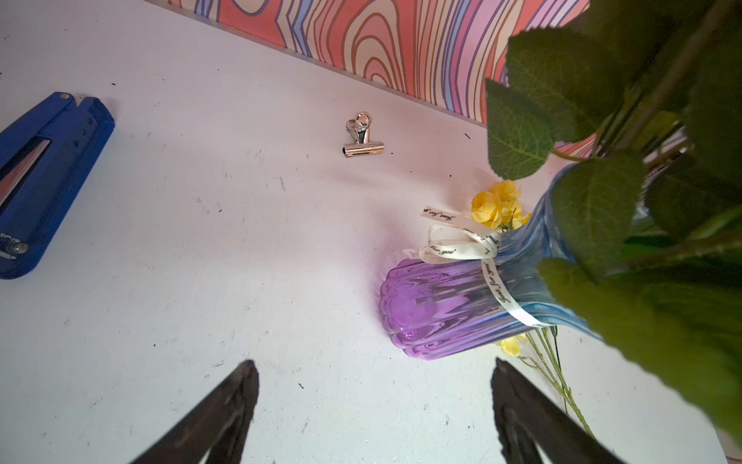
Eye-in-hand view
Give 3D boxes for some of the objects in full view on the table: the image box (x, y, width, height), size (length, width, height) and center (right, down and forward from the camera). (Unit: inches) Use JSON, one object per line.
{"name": "silver metal binder clip", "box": [343, 112, 42, 45], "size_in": [2.3, 2.2, 1.2], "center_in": [-0.3, -5.0, 14.9]}

